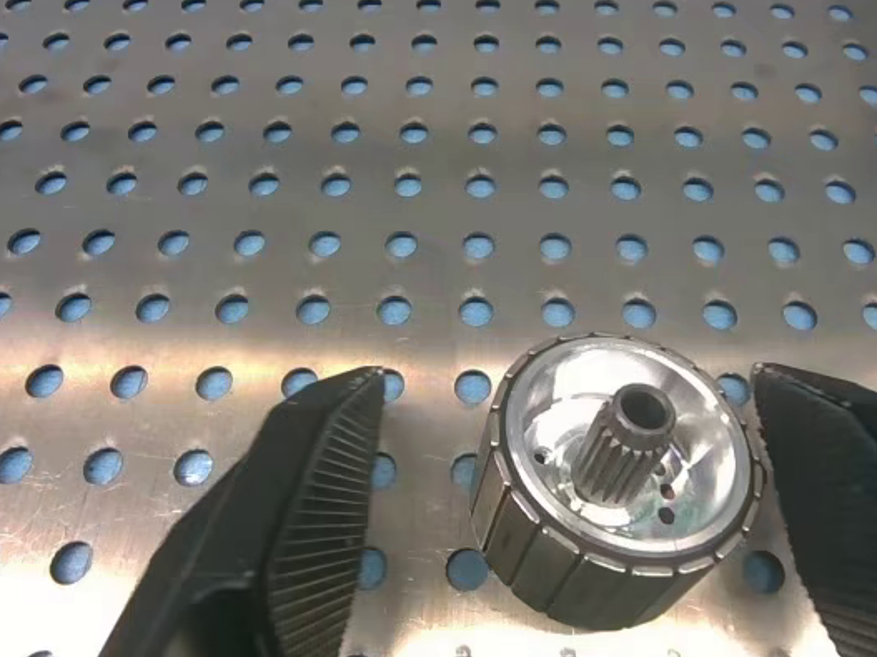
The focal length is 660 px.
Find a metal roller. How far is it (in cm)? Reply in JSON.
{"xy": [621, 476], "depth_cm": 8.5}
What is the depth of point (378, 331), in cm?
12.7
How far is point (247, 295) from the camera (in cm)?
13.1
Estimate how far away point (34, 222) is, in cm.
14.0
